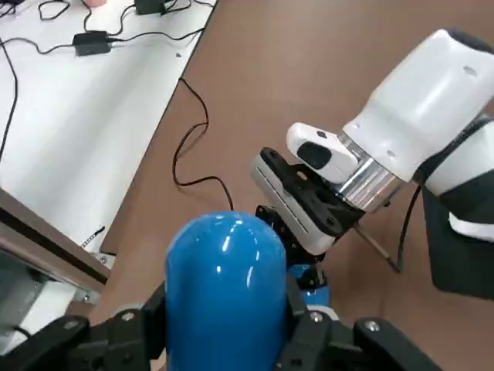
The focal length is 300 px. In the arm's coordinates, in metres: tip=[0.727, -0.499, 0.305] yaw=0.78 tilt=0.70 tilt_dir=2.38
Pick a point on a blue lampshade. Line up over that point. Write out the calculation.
Blue lampshade: pixel (224, 291)
Going straight down, the gripper lands at: (232, 287)
Error right in the picture ≈ 0.002 m
Error up in the picture ≈ -0.015 m
Picture right, in the arm's axes = (cos(yaw), sin(yaw)) = (cos(0.78), sin(0.78)) = (0.711, 0.703)
Picture up, in the arm's axes = (-sin(yaw), cos(yaw)) = (-0.703, 0.711)
Move = error right × picture right + error up × picture up = 0.002 × (0.711, 0.703) + (-0.015) × (-0.703, 0.711) = (0.012, -0.009) m
New position = tip + move = (0.727, -0.499) + (0.012, -0.009) = (0.739, -0.508) m
Length of the move = √(0.012² + (-0.009)²) = 0.015 m
Lined up to begin with (within 0.02 m)? 0.015 < 0.02, so yes
